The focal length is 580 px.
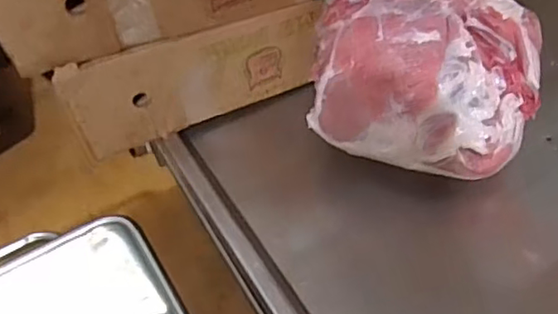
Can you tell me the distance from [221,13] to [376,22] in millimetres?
232

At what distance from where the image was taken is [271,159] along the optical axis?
1028 millimetres

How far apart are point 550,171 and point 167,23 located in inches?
23.39

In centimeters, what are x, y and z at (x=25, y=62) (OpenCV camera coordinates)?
(-31.4, -11.9, 83.8)

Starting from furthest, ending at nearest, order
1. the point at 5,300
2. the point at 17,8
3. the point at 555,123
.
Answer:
the point at 5,300 → the point at 555,123 → the point at 17,8

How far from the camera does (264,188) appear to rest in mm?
1016

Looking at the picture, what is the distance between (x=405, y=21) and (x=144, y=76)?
39.1 centimetres

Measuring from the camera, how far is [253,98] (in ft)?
3.37

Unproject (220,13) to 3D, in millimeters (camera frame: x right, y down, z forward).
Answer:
(-78, -207, 897)

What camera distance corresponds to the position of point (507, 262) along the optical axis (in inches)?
31.76

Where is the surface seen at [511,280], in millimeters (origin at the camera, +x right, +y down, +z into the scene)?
(331, 176, 780)

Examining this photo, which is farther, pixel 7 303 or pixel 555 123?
pixel 7 303

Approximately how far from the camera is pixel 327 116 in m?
0.84

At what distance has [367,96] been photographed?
797 millimetres

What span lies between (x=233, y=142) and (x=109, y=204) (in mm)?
1108

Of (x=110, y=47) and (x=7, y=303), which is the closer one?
(x=110, y=47)

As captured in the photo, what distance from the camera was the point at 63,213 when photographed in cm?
209.5

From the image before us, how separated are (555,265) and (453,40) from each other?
34.6cm

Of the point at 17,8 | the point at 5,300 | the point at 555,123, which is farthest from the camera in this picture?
the point at 5,300

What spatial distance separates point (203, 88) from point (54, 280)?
526 mm

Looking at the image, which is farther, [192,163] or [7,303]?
[7,303]

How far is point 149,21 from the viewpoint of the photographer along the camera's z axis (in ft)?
2.83

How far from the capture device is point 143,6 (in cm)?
84.1
